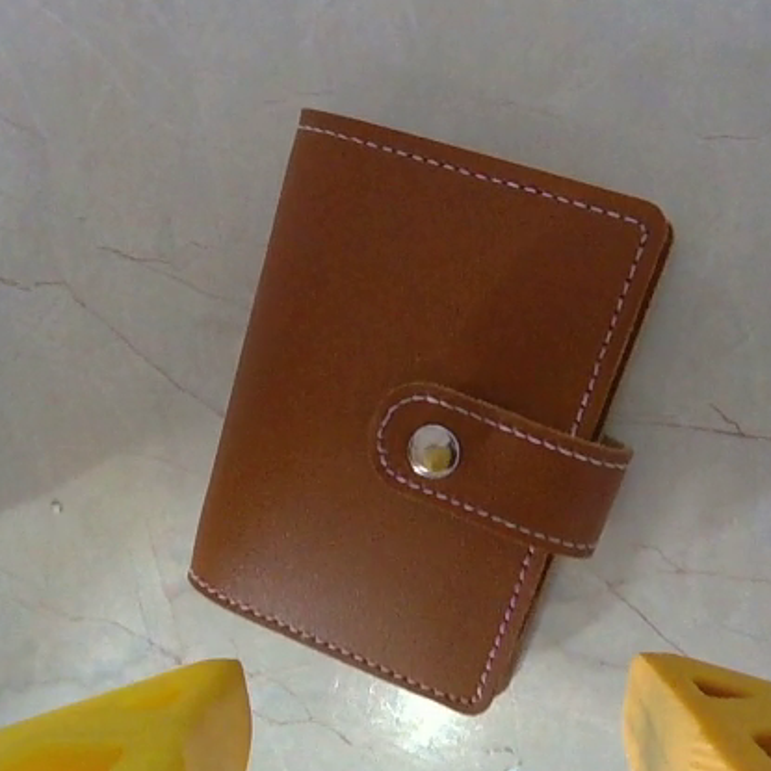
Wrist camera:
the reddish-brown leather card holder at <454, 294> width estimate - 80 mm
